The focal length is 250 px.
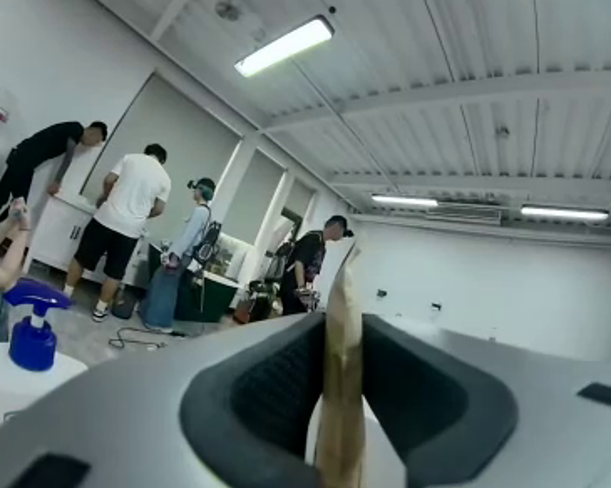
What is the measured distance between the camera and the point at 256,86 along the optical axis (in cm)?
271.0

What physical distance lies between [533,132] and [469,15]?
4.687 ft

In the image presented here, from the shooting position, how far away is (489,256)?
139.41 inches

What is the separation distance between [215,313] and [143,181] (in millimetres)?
1805

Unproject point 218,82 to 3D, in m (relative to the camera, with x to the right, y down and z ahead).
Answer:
(-1.149, -1.962, 2.712)

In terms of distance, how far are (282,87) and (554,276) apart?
4.776 meters

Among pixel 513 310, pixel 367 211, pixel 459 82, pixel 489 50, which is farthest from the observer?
pixel 367 211

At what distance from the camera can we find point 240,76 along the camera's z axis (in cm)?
260.6

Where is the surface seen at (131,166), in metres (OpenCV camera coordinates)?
(-1.325, -0.530, 1.683)

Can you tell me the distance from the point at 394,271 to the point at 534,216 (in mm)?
2587

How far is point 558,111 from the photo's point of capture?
53.23 inches

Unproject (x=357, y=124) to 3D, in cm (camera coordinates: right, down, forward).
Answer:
(61.7, -145.4, 280.0)

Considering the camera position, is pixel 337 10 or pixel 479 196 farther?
pixel 479 196

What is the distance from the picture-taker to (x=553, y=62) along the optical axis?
1.003 meters

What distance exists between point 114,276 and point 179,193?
5.046 feet

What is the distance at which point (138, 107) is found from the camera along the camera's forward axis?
2.460 m

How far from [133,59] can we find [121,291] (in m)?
2.519

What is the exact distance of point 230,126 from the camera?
10.711ft

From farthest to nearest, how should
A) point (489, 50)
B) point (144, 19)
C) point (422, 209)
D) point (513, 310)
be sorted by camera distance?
point (422, 209), point (513, 310), point (144, 19), point (489, 50)

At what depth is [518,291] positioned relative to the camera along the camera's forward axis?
10.417ft

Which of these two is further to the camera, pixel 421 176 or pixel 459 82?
pixel 421 176

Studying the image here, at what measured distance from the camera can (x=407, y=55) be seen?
1.582 m

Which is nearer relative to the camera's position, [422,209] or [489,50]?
[489,50]
